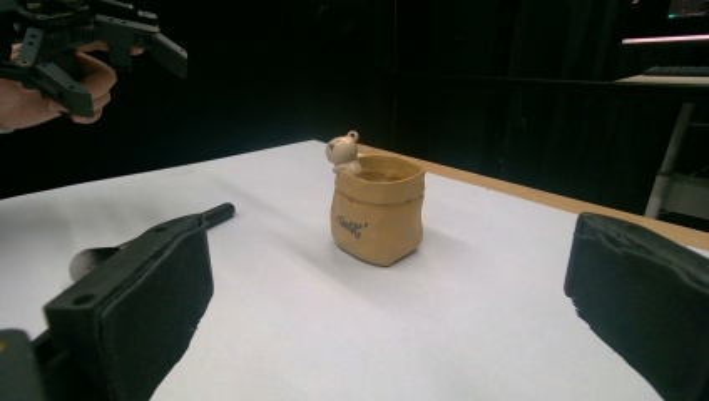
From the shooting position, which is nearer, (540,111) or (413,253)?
(413,253)

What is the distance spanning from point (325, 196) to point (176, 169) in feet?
0.89

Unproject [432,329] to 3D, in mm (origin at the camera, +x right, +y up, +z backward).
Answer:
(52, -86, -239)

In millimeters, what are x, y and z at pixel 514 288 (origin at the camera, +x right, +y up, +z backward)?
(123, -68, -279)

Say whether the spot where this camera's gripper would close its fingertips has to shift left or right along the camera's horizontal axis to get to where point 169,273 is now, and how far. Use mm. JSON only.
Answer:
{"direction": "left", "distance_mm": 44}

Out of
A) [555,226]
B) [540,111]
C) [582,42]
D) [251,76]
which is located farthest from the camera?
[540,111]

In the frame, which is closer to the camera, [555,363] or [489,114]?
[555,363]

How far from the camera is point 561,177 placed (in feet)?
6.46

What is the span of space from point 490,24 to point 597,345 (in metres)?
1.47

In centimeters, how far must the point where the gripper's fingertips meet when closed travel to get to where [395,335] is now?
14.8

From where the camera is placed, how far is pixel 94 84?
0.34m

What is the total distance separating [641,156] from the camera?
1.70 meters

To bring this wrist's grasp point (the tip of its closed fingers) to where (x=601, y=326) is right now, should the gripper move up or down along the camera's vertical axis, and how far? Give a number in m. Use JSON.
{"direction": "down", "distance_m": 0.021}

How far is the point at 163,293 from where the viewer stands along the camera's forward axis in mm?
68

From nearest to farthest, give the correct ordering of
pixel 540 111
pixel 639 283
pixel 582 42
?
pixel 639 283, pixel 582 42, pixel 540 111

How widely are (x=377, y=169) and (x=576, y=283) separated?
26.2 cm

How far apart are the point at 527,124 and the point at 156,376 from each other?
2.20 metres

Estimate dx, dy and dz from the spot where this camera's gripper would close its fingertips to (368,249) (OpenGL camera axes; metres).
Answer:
(0.004, -0.035, -0.192)

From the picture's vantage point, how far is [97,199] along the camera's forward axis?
458 millimetres

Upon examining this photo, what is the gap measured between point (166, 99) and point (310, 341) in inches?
41.45

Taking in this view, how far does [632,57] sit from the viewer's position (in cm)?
163.4

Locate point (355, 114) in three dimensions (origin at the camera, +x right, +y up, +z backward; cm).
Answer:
(0.7, 38.4, -163.0)

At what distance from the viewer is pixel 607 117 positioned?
5.753 feet

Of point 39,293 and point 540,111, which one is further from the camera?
point 540,111

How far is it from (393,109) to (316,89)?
1.243ft

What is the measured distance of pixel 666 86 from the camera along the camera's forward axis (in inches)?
34.94

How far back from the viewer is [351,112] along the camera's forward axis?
1.61 m
